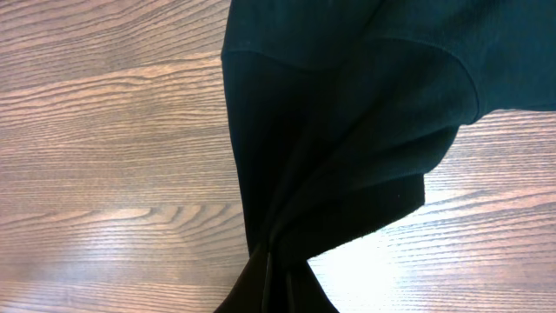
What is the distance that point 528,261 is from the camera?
0.28 m

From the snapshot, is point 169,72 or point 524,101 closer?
point 524,101

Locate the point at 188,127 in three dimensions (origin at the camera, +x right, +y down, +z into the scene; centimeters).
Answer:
(-9.6, -3.1, 29.8)

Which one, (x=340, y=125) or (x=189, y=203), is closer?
(x=340, y=125)

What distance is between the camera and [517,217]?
267 mm

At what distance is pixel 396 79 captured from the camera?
23.0 centimetres

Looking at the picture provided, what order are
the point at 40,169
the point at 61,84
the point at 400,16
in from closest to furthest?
the point at 400,16 < the point at 61,84 < the point at 40,169

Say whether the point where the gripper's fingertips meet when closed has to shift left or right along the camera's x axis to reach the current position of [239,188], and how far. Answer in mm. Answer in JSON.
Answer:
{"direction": "left", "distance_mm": 43}

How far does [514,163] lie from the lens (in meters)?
0.25

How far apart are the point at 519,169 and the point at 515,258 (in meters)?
0.10

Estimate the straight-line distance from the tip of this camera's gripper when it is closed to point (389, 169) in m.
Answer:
0.18

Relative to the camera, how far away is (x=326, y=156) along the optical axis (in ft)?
0.81

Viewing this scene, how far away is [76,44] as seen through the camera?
11.37 inches

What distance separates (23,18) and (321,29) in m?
0.31

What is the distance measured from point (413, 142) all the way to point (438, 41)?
81mm

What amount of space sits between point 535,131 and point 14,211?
62.2 cm

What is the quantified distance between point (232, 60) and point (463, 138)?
218 millimetres

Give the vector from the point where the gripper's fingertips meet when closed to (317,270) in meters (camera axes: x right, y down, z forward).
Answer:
(0.046, 0.101, 0.239)

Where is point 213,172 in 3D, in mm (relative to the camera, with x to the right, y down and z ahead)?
(-73, 17, 312)

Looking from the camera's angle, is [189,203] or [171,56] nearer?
[171,56]

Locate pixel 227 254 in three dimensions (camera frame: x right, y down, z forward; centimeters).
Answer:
(-6.5, 12.1, 35.1)

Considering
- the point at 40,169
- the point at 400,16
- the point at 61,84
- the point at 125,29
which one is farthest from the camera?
the point at 40,169

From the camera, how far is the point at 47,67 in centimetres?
30.4

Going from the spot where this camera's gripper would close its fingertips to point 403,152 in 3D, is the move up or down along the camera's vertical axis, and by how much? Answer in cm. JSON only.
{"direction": "up", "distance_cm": 3.8}

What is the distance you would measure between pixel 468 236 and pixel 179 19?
353 millimetres

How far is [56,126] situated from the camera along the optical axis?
33.0cm

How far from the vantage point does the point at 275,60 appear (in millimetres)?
240
